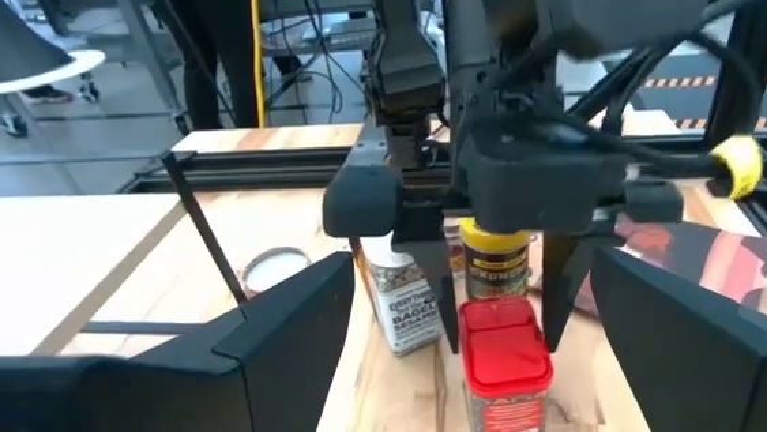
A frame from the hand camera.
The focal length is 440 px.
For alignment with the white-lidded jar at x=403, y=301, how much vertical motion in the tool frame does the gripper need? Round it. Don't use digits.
twelve centimetres down
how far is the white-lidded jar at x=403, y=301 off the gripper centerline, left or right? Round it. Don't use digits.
four centimetres to the left
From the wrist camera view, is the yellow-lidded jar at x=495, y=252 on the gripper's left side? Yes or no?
no
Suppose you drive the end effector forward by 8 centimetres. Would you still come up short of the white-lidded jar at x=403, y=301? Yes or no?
yes
